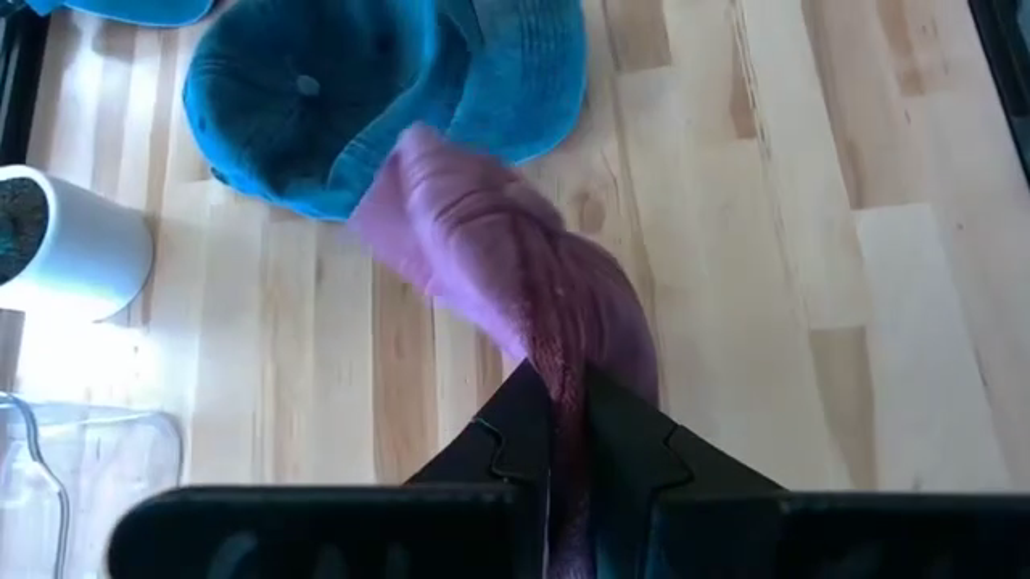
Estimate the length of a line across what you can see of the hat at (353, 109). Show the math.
Actual size: about 24.9 cm
Opposite edges: (187, 109), (578, 109)
Size in pixels = 578 - 187 = 391 px
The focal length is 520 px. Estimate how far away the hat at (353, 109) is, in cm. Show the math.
Depth = focal length * actual size / size in pixels = 520 * 24.9 / 391 = 33.1 cm
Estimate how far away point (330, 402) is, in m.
0.346
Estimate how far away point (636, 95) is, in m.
0.355
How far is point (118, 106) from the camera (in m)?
0.442
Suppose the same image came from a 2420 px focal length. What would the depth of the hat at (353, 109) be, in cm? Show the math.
Depth = focal length * actual size / size in pixels = 2420 * 24.9 / 391 = 154.1 cm
